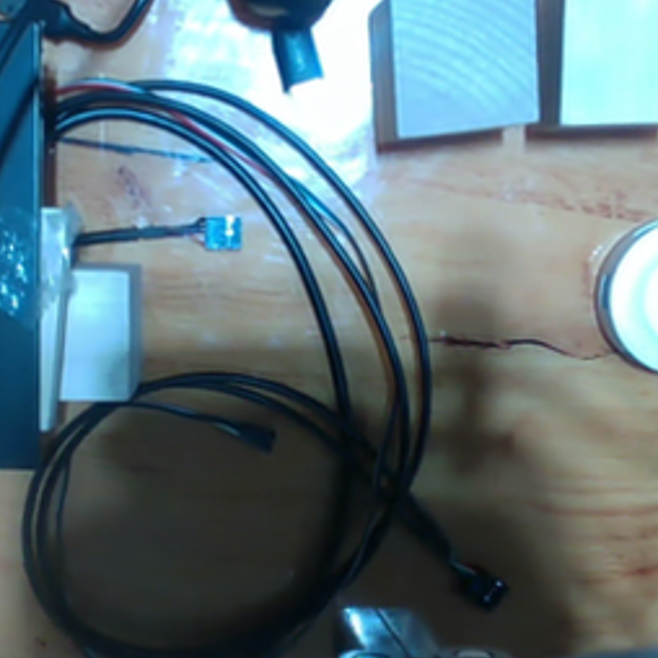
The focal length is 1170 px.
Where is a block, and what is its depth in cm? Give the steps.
Pixel: (454, 34)
Opposite edges: (375, 69), (535, 52)
Size in pixels = √((535 - 375)² + (69 - 52)²) = 161 px
True size ≈ 5.4 cm
Depth = focal length · true size / size in pixels = 1170 · 5.4 / 161 = 39.2 cm
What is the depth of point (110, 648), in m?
0.486
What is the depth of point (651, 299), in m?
0.439
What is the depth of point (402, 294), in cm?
45.7
